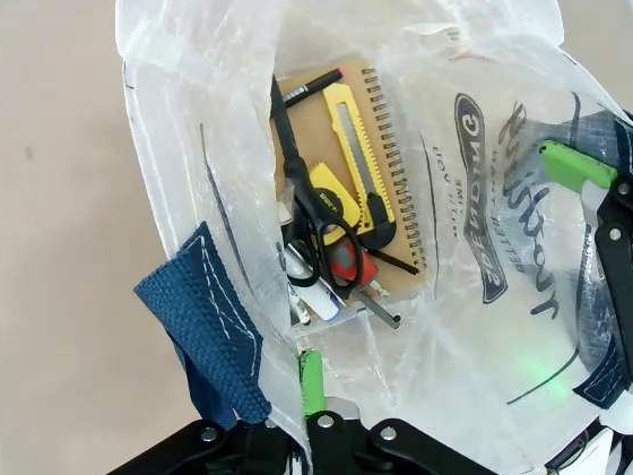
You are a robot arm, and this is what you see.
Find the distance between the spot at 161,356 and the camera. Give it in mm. About 361 mm
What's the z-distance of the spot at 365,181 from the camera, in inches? About 13.1 in
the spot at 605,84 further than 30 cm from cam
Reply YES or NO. YES
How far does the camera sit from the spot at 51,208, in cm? About 30.8 cm
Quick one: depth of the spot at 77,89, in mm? About 294 mm
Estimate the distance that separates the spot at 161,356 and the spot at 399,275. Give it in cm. About 23.9 cm
